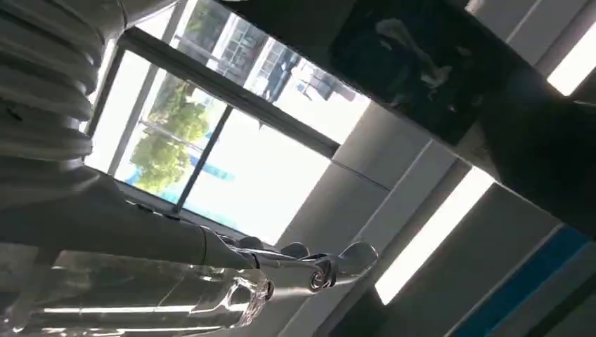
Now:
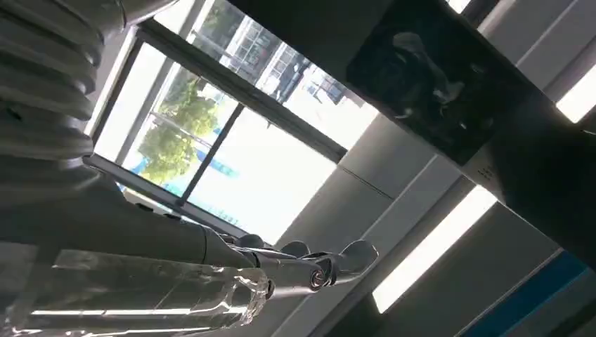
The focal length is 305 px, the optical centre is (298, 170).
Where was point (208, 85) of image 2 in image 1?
[196, 90]
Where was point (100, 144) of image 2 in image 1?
[92, 158]
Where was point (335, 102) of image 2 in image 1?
[325, 98]
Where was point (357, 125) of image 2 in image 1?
[348, 119]
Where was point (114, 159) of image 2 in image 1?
[106, 171]
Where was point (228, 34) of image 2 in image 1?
[213, 37]
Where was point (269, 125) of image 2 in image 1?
[261, 125]
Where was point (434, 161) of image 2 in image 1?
[428, 148]
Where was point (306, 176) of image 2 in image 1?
[301, 174]
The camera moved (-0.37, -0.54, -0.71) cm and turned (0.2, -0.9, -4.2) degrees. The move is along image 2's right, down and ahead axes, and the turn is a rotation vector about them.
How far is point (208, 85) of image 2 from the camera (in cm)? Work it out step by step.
Match in image 1: (196, 90)
Lens distortion: small
With the camera's turn undone = (196, 90) rotated by (-0.2, 0.9, 4.2) degrees = (207, 84)
Parallax in x = 207 - 208 = -1 px, too small to triangulate
Estimated depth ≈ 236.8 cm
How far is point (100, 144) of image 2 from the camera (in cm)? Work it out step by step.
Match in image 1: (92, 158)
Lens distortion: small
With the camera's turn undone = (92, 158) rotated by (-0.2, 0.9, 4.2) degrees = (100, 144)
Parallax in x = 100 - 100 = 0 px, too small to triangulate
Estimated depth ≈ 242.6 cm
